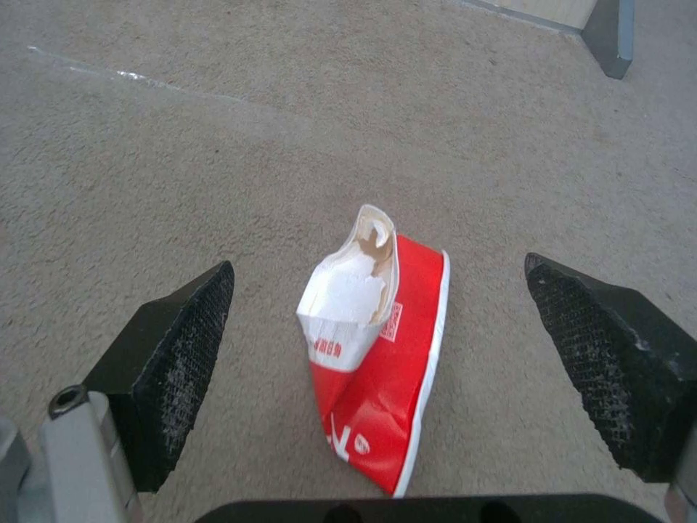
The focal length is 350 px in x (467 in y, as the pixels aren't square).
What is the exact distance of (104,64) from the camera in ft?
1.087

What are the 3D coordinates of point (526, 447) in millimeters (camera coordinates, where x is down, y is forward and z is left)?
(86, 221, -110)

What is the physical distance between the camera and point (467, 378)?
0.771ft

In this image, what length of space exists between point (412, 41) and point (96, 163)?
385mm

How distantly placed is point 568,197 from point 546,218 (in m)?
0.047

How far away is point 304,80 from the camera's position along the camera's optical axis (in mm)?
378

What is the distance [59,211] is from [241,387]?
0.550ft

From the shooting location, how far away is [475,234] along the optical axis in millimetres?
305

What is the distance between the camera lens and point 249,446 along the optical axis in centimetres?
20.4

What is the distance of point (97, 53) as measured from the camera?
33.7 centimetres

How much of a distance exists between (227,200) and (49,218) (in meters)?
0.120

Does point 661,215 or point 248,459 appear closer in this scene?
point 248,459

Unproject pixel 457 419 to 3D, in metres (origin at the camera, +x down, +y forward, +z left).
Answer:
(0.073, 0.220, -0.067)

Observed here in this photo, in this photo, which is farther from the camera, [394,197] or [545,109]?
[545,109]

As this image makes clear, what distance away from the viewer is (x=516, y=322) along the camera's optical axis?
0.267 meters

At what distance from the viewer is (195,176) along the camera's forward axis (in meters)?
0.289

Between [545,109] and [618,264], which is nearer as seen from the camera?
[618,264]
